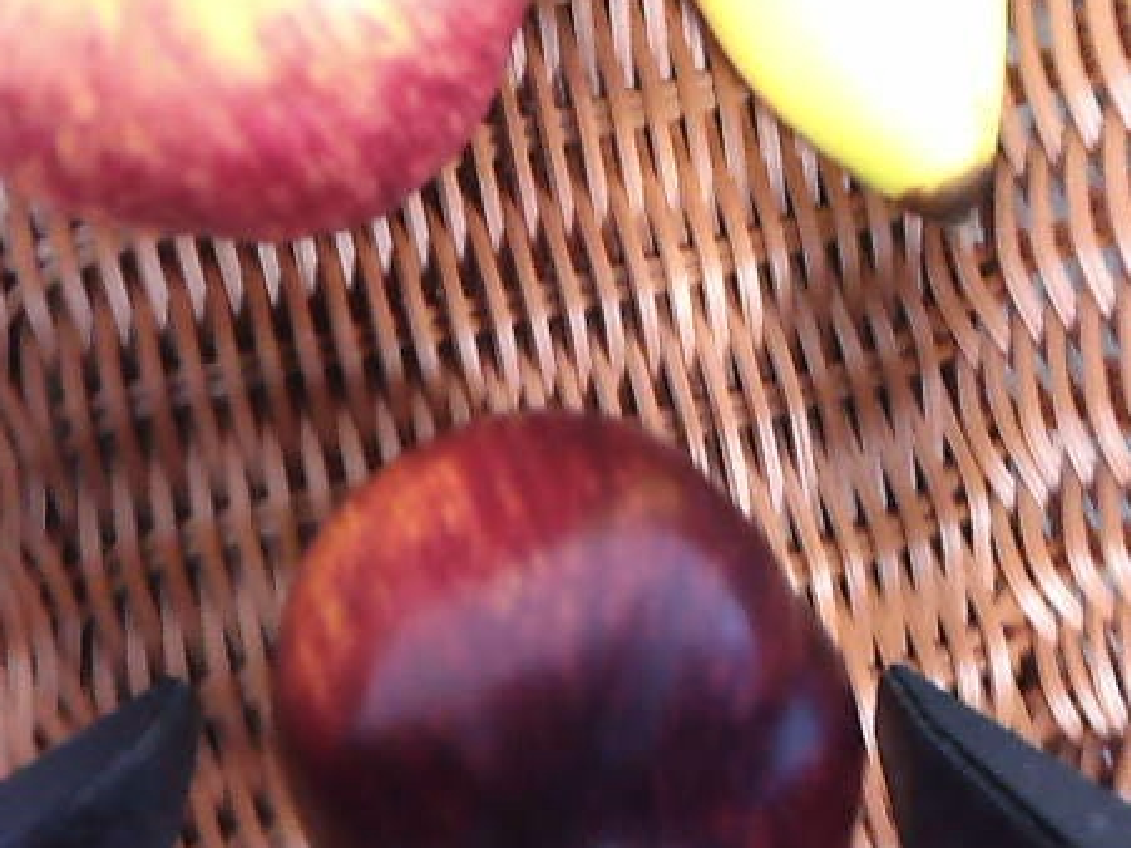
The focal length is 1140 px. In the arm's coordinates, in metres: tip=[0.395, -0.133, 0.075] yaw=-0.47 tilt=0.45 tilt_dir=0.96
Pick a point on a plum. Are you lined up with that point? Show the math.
Plum: pixel (557, 703)
Going straight down, the gripper lands at: (549, 704)
Error right in the image ≈ 0.000 m
Error up in the image ≈ 0.003 m
Image right, in the arm's axes = (cos(yaw), sin(yaw)) = (cos(-0.47), sin(-0.47)) = (0.892, -0.453)
Image up, in the arm's axes = (-sin(yaw), cos(yaw)) = (0.453, 0.892)
Move = error right * image right + error up * image up = 0.000 * (0.892, -0.453) + 0.003 * (0.453, 0.892) = (0.001, 0.003) m
New position = tip + move = (0.395, -0.133) + (0.001, 0.003) = (0.396, -0.130) m
Distance to move = sqrt(0.001^2 + 0.003^2) = 0.003 m
Lined up (within 0.02 m)? 0.003 < 0.02, so yes
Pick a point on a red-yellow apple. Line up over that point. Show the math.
Red-yellow apple: pixel (171, 3)
Going straight down, the gripper lands at: (549, 704)
Error right in the image ≈ -0.033 m
Error up in the image ≈ 0.062 m
Image right, in the arm's axes = (cos(yaw), sin(yaw)) = (cos(-0.47), sin(-0.47)) = (0.892, -0.453)
Image up, in the arm's axes = (-sin(yaw), cos(yaw)) = (0.453, 0.892)
Move = error right * image right + error up * image up = -0.033 * (0.892, -0.453) + 0.062 * (0.453, 0.892) = (-0.001, 0.070) m
New position = tip + move = (0.395, -0.133) + (-0.001, 0.070) = (0.394, -0.063) m
Distance to move = sqrt((-0.001)^2 + 0.070^2) = 0.070 m
Lined up before the move (within 0.02 m)? 0.070 >= 0.02, so no
